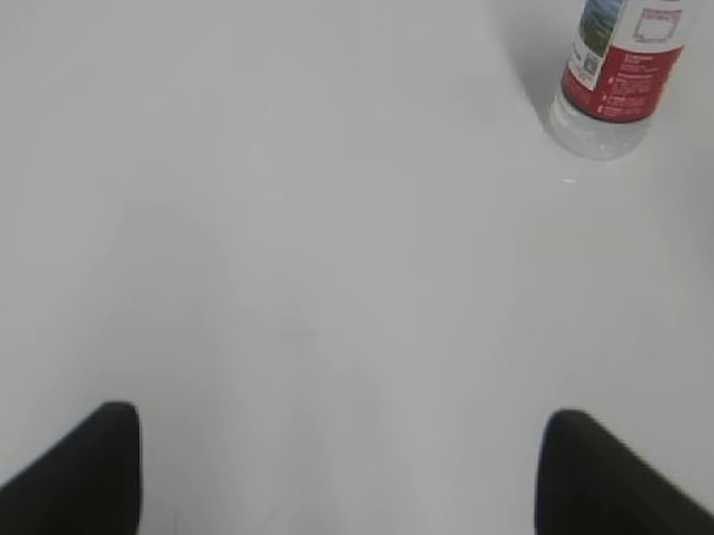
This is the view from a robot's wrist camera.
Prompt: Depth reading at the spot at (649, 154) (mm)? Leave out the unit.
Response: 489

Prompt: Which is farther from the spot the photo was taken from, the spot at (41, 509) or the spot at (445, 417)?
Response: spot at (445, 417)

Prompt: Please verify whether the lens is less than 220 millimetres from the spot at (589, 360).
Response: No

